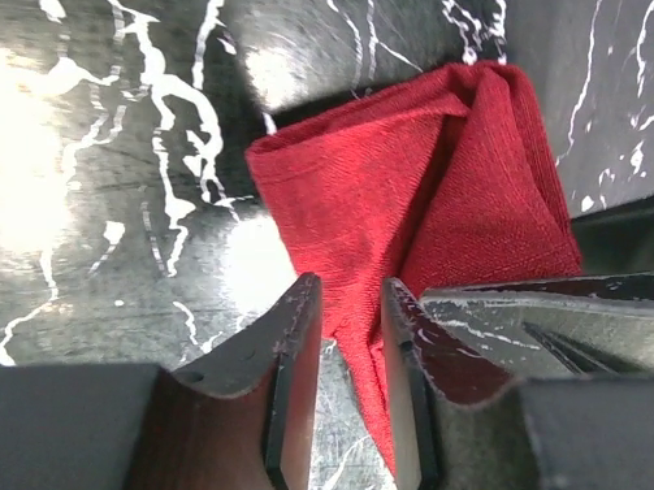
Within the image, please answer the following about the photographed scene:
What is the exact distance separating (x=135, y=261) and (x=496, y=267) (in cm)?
11.5

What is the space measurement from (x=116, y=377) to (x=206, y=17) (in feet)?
0.440

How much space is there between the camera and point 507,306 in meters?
0.134

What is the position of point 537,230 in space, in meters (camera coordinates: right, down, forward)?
(0.062, -0.004, 0.145)

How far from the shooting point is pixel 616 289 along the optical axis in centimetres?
11.9

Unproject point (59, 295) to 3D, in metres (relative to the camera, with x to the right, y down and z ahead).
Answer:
(-0.086, 0.016, 0.169)

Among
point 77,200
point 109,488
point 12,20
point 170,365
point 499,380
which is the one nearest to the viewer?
point 109,488

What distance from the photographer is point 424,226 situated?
0.160 metres

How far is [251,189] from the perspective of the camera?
17.1 cm

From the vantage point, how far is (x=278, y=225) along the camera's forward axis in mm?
159

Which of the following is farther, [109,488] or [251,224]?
[251,224]

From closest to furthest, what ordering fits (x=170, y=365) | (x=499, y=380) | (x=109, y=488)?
1. (x=109, y=488)
2. (x=499, y=380)
3. (x=170, y=365)

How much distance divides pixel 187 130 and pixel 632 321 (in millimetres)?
133

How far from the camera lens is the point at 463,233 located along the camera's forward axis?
0.503 ft

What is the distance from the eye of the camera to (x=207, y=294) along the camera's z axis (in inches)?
7.20

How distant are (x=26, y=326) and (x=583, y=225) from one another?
0.182 metres

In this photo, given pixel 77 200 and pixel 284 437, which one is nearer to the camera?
pixel 284 437

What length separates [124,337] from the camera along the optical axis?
0.595 ft

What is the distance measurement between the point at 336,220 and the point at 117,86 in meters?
0.074

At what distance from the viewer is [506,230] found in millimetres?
148

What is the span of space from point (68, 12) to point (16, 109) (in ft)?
0.100

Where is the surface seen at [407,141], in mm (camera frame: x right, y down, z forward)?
(25, -32, 152)
